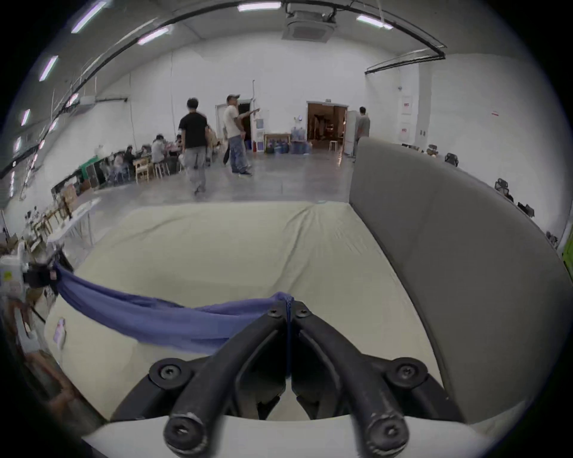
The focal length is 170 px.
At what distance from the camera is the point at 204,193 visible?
2.707m

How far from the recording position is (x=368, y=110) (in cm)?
531.5

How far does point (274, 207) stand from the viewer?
1144 mm

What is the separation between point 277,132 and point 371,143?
605.7 cm

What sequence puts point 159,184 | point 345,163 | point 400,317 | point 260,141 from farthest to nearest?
point 260,141
point 345,163
point 159,184
point 400,317

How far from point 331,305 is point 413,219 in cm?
45.0

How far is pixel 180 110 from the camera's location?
4.849 m

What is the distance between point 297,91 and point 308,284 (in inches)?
272.09

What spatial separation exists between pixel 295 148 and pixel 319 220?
536.0 centimetres

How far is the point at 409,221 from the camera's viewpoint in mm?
556

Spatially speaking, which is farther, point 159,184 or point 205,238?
point 159,184

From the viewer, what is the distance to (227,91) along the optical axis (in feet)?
15.645

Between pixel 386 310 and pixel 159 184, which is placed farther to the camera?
pixel 159 184

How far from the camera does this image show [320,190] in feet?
9.482

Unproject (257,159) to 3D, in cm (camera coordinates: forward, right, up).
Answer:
(495.9, -89.4, 216.8)

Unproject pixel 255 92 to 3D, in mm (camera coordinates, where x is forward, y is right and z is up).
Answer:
(4920, -1169, 5083)

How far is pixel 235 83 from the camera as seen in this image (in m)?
4.615
